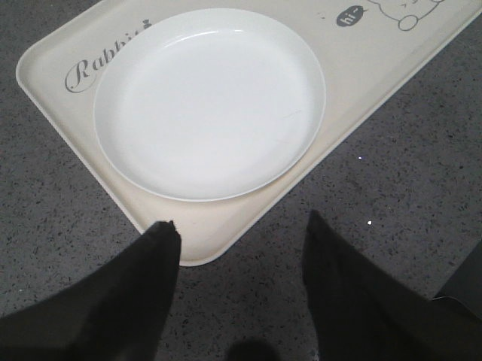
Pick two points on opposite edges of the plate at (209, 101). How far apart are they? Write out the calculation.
Actual span ≈ 18.3 cm
Edge pixels: (94, 104), (324, 104)
Span in the image = 324 − 94 = 230 px
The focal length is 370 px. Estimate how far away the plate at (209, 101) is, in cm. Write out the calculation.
Distance from the camera = focal length × actual span / span in the image = 370 × 18.3 / 230 = 29.4 cm
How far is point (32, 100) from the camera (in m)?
0.334
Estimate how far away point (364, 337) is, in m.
0.079
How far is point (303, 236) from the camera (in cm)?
25.7
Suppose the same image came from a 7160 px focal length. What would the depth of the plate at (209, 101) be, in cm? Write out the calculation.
Distance from the camera = focal length × actual span / span in the image = 7160 × 18.3 / 230 = 569.7 cm
